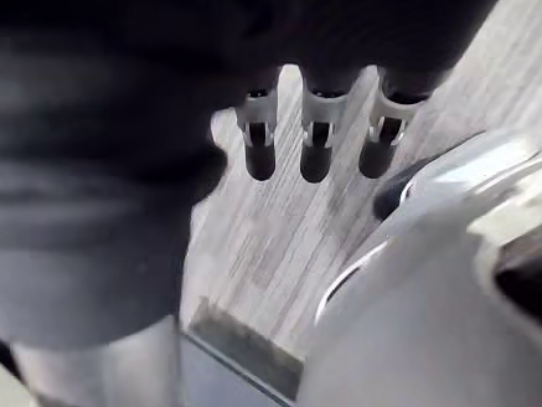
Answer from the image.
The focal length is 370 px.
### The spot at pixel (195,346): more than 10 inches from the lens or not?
Yep

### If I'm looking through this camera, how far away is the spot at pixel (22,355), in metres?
0.076 metres

